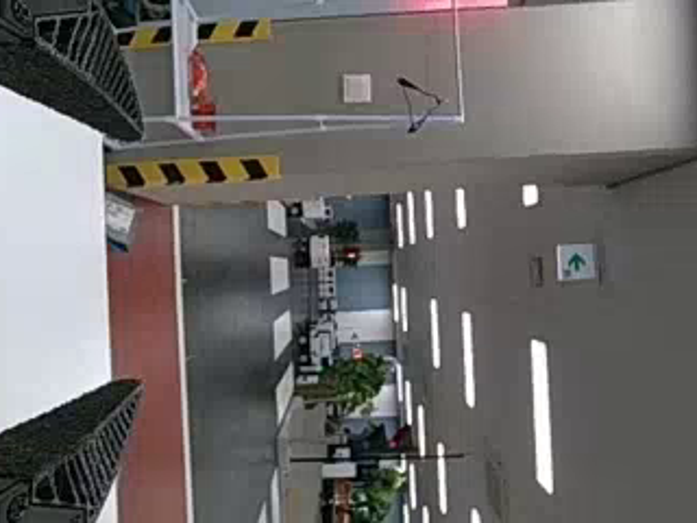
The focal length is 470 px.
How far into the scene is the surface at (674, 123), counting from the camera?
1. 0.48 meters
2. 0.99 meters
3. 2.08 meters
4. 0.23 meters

3

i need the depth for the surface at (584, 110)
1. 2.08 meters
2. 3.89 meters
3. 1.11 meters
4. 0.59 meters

1

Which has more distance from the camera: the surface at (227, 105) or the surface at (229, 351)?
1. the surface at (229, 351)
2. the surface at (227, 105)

1

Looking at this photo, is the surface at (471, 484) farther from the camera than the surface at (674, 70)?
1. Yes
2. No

1

